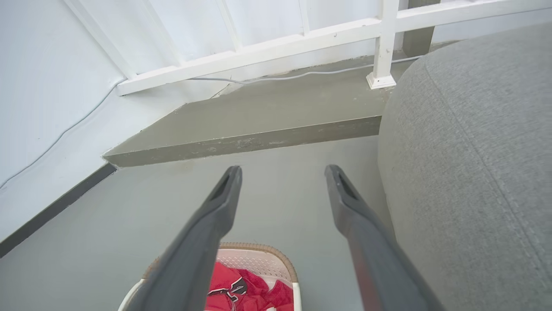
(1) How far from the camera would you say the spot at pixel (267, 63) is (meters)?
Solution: 0.840 meters
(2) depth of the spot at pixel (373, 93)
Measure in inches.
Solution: 24.6 inches
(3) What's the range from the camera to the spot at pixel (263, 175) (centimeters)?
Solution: 62.3 centimeters
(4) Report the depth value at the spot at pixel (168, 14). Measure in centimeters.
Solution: 71.0 centimeters
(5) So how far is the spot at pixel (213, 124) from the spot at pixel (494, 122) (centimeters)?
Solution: 69.7 centimeters
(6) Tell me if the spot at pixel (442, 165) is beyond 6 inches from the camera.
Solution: yes
